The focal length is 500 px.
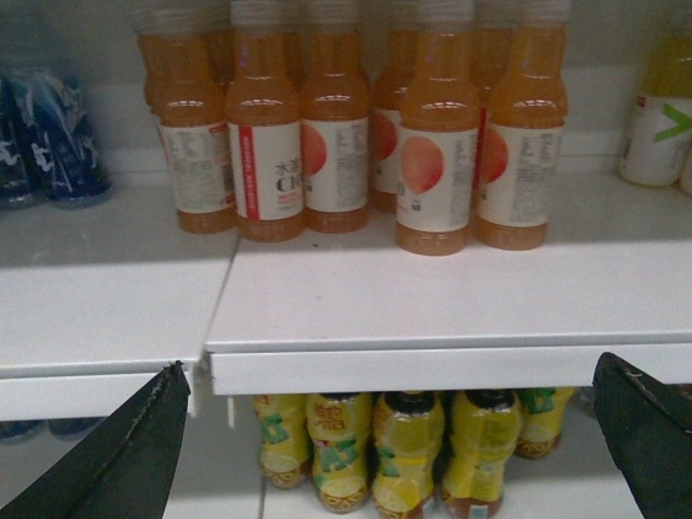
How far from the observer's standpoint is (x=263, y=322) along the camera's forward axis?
34.3 cm

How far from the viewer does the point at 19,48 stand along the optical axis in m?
0.481

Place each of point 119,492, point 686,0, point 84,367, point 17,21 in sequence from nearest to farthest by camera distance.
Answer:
1. point 119,492
2. point 84,367
3. point 17,21
4. point 686,0

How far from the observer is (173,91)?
1.426 feet

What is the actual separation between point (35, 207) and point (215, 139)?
0.262 m

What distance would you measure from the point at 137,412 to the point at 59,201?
0.545 meters

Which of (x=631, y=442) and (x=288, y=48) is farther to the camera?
(x=288, y=48)

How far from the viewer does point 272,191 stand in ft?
1.417

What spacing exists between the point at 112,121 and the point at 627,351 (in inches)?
22.20

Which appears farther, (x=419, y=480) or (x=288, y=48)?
(x=419, y=480)

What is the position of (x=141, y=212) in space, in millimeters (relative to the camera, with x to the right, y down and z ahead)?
(-223, -52, 541)

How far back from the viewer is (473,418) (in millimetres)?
452

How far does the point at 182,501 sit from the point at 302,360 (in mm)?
351

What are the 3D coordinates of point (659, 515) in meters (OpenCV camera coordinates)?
(0.053, 0.044, 0.083)

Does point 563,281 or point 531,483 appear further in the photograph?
point 531,483

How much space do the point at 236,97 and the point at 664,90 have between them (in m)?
0.449

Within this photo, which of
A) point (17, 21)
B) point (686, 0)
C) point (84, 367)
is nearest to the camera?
point (84, 367)

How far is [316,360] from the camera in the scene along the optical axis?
1.062 feet

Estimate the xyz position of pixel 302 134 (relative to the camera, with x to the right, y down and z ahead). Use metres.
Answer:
(-0.038, -0.110, 0.440)

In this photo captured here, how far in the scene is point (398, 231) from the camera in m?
0.439

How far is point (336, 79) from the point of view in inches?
16.64

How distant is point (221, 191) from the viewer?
47.4 cm

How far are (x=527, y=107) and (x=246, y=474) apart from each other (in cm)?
49.9
